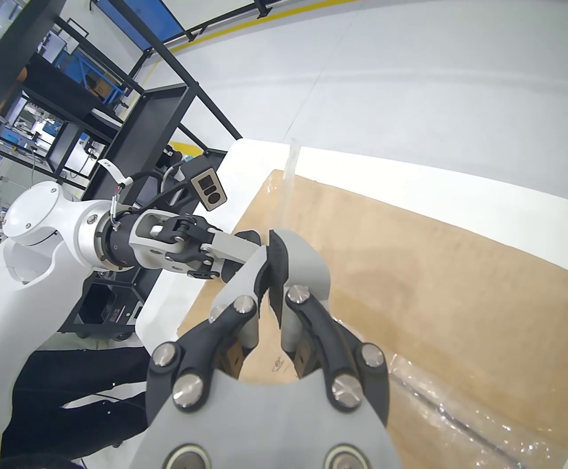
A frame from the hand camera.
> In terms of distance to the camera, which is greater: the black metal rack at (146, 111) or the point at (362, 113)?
the point at (362, 113)
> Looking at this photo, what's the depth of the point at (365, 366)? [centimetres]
~6.4 cm
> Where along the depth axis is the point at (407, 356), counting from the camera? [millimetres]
~149 mm
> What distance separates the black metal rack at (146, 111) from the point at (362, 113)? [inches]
~41.1 in
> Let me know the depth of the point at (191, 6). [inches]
~81.8 in
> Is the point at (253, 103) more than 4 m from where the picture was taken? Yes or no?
no
